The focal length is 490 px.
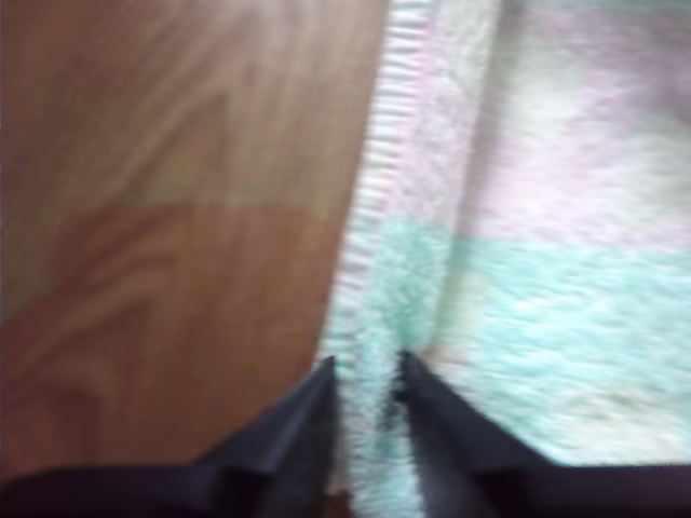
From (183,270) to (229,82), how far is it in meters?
0.067

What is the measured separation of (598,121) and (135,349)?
16.7cm

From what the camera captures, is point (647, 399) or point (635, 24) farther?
point (635, 24)

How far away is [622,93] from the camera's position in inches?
6.58

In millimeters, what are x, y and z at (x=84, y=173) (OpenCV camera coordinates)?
(-88, -30, 161)

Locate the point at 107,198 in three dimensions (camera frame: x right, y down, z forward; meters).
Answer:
(-0.079, -0.022, 0.159)

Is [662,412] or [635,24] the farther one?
[635,24]

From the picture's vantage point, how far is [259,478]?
0.071 meters

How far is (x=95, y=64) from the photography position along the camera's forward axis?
0.170 m

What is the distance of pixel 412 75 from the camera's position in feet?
0.554

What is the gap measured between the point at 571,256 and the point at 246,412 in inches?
4.43

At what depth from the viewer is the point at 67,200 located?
0.158m

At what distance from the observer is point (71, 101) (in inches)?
6.55

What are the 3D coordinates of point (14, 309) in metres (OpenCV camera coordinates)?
(-0.104, 0.014, 0.150)

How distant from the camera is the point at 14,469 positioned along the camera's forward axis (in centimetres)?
14.0

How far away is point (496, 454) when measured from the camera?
0.081 m

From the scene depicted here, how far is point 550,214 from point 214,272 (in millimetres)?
110

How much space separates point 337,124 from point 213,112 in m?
0.042

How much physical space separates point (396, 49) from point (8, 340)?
0.511 feet

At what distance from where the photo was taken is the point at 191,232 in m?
0.157
